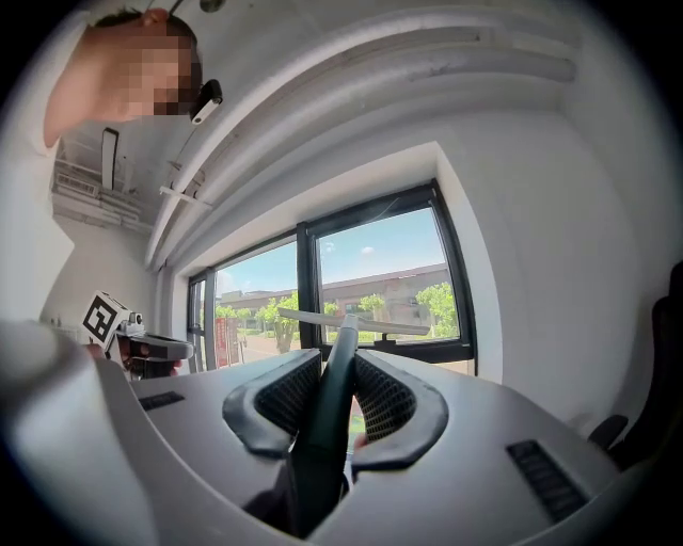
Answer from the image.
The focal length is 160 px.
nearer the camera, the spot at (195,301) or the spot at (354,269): the spot at (354,269)
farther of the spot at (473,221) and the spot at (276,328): the spot at (276,328)
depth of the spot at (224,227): 1197 millimetres
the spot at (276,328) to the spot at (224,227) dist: 973 millimetres
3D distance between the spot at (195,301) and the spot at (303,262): 2375 millimetres
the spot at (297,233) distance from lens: 1126 millimetres
